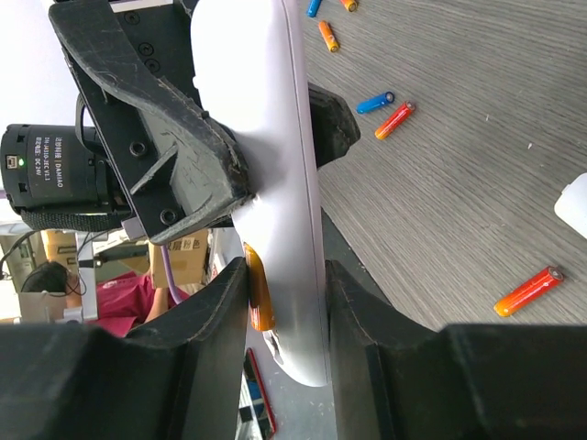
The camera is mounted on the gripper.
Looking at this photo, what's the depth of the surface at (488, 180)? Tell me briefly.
The surface at (488, 180) sits 0.230 m from the camera.
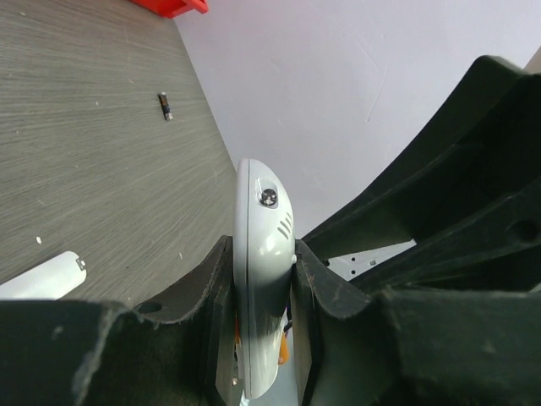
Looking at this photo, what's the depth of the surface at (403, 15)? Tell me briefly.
The surface at (403, 15) sits 0.636 m from the camera.
